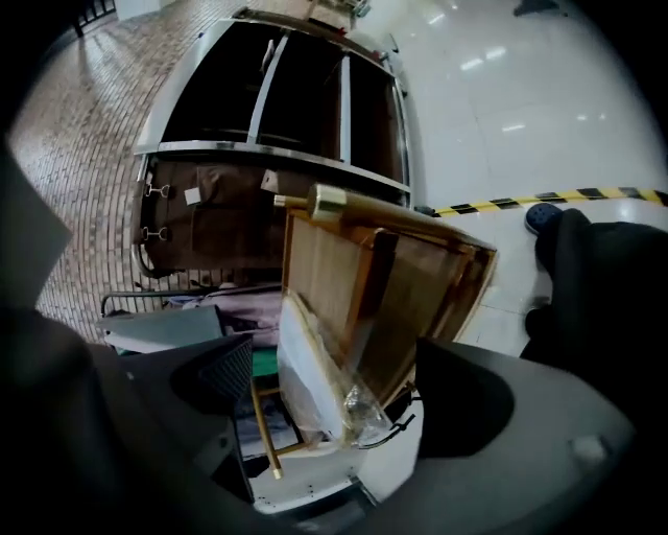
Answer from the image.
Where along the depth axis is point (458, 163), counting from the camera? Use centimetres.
47.5 cm
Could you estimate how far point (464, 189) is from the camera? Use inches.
18.7 in
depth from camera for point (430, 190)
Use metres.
0.609 m
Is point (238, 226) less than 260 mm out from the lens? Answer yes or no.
no
